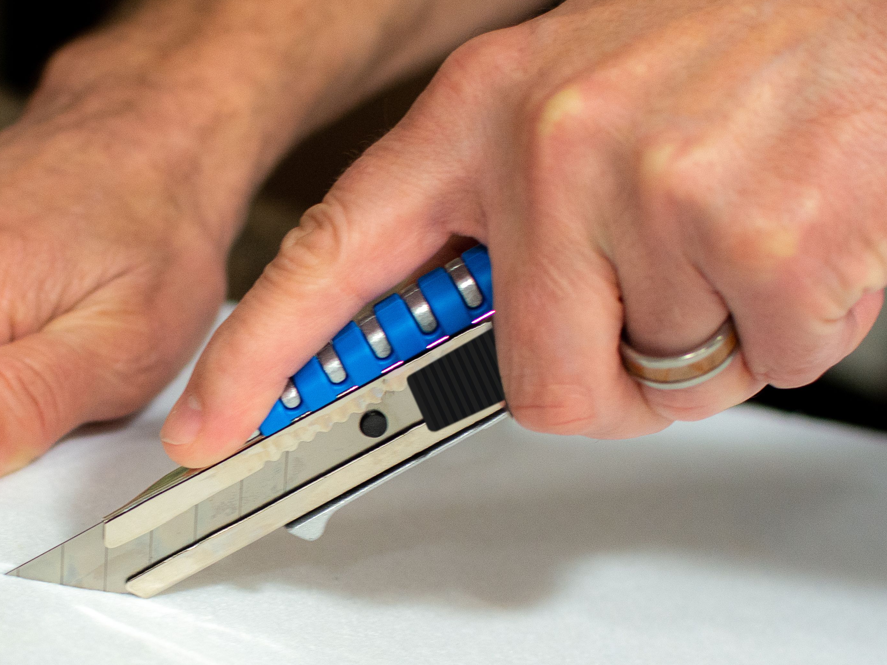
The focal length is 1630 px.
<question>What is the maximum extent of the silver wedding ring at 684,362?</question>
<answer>0.8 inches</answer>
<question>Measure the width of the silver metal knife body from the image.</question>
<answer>0.9 inches</answer>
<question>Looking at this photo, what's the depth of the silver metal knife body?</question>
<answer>12.4 inches</answer>
